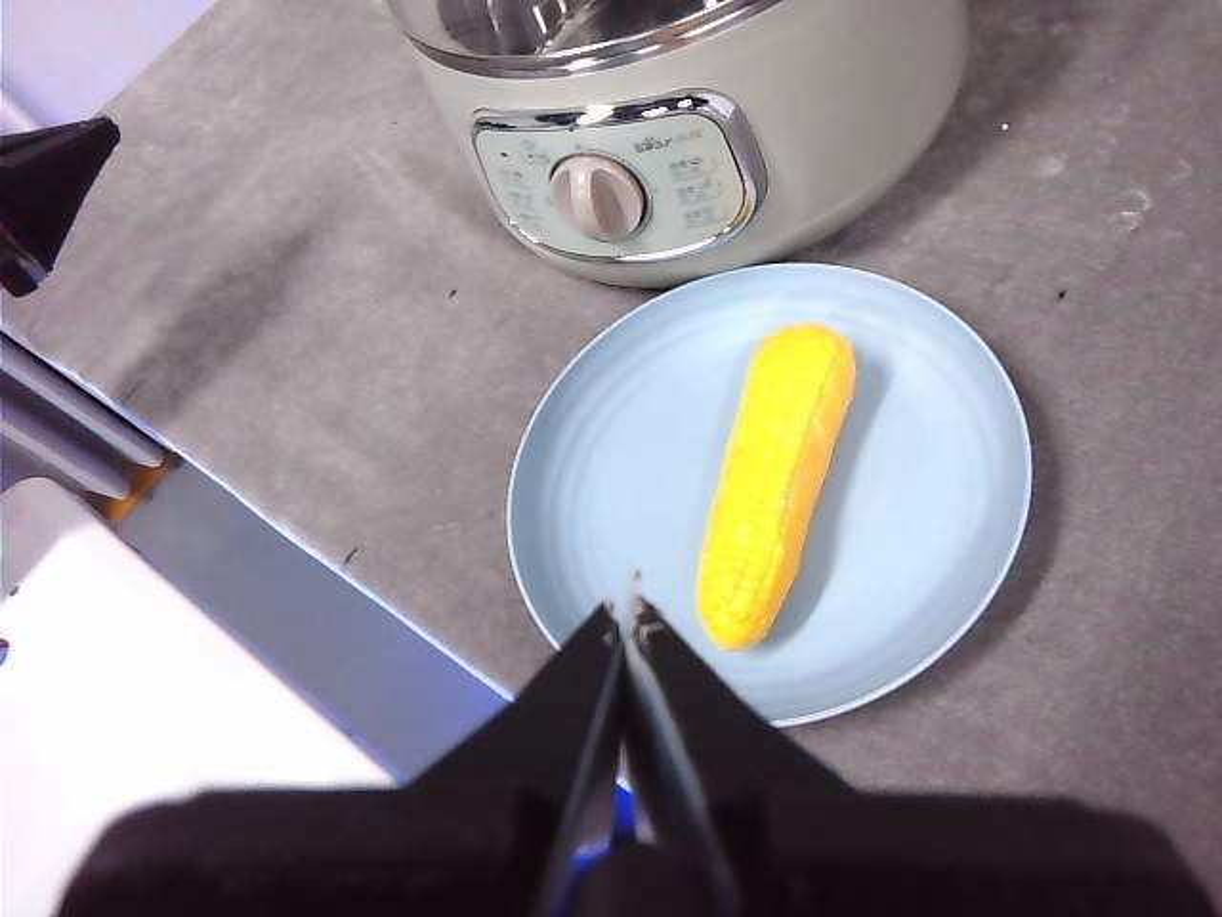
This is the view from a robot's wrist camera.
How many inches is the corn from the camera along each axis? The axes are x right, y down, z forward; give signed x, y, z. 2.5, -0.8, 12.7
